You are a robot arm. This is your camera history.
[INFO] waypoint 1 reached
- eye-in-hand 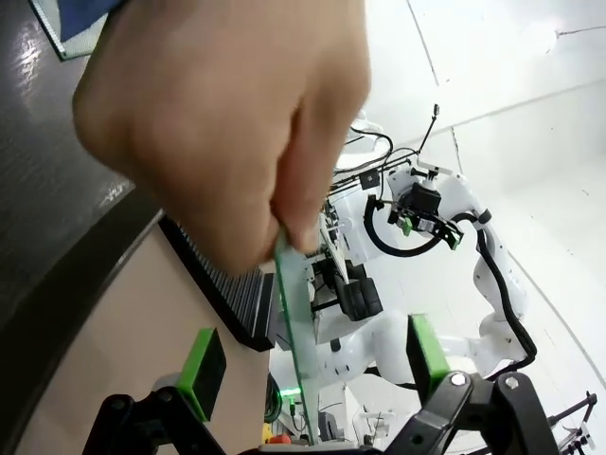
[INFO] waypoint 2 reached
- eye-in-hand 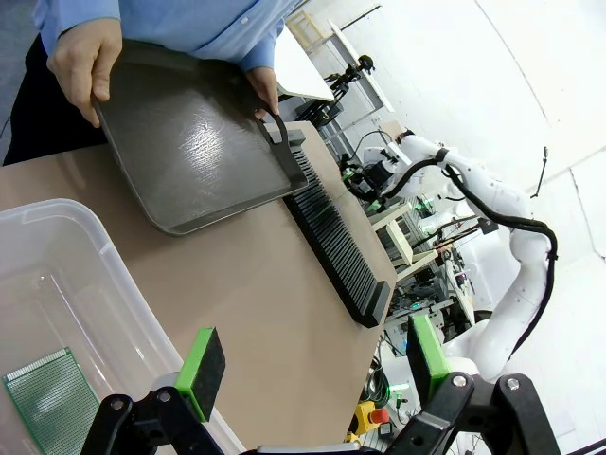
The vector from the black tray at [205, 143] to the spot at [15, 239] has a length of one foot.
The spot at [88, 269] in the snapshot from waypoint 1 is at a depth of one foot.
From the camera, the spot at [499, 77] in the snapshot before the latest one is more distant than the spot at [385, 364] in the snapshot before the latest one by nine feet.
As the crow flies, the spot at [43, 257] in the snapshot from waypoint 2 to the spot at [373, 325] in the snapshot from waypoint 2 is two feet.
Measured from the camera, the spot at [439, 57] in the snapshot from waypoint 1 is twelve feet away.
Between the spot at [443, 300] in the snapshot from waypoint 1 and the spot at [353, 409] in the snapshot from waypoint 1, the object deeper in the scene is the spot at [443, 300] in the snapshot from waypoint 1.
